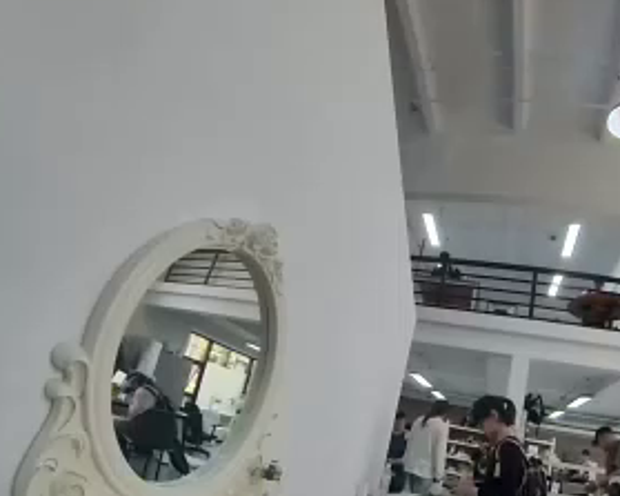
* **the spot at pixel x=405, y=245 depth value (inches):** 83
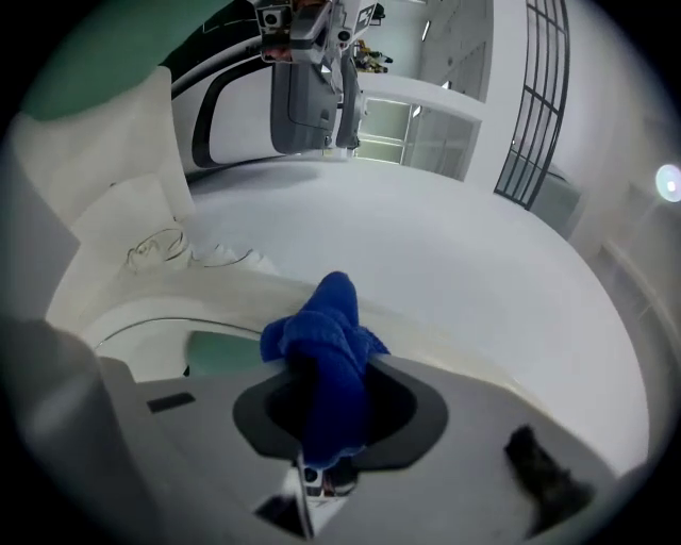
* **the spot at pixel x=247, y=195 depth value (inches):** 18
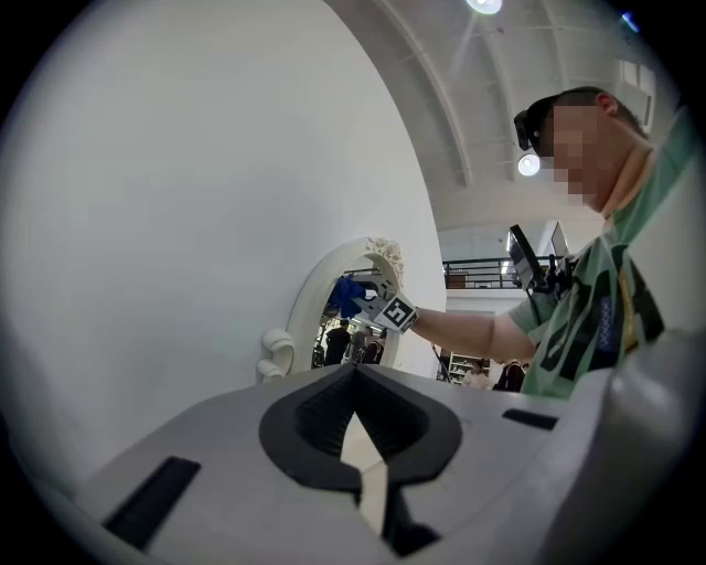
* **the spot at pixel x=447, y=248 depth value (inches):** 218
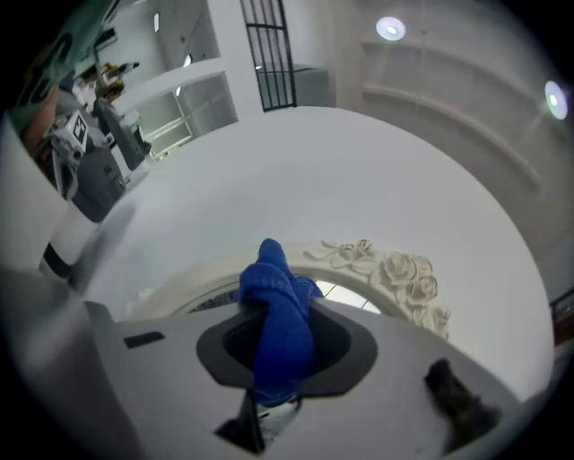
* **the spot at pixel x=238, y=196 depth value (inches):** 15
